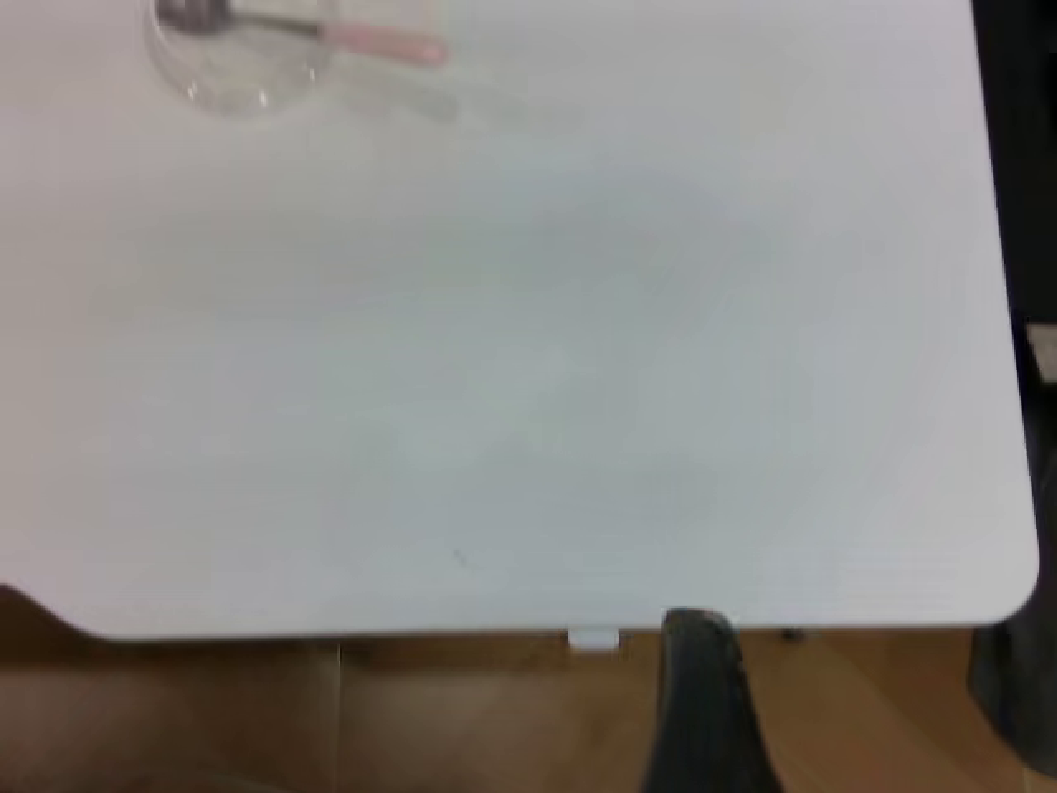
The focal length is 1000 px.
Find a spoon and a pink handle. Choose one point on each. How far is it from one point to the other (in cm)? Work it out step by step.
Spoon: at (431, 48), depth: about 46.9 cm
Pink handle: at (387, 42), depth: about 46.9 cm
Offset across the image: about 2.1 cm
Depth offset = 46.9 - 46.9 = 0.0 cm
Total distance = sqrt(offset across the image^2 + depth offset^2) = sqrt(2.1^2 + 0.0^2) = 2.1 cm
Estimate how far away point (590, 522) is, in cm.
42.7
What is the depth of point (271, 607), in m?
0.413
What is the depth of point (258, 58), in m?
0.463
